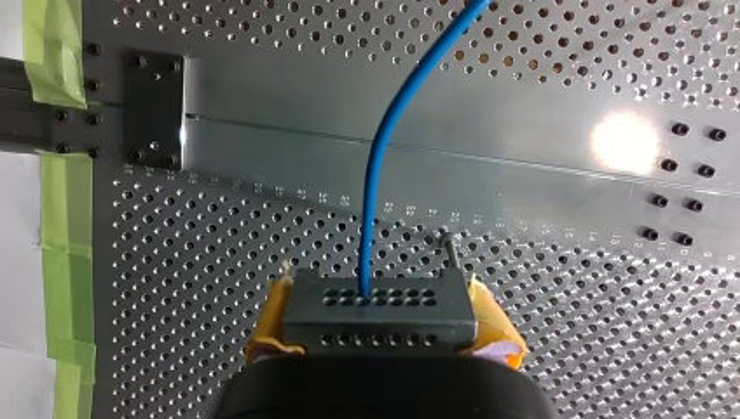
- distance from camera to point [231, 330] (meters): 0.513
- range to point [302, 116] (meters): 0.454
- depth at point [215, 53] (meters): 0.446
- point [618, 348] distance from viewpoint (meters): 0.486
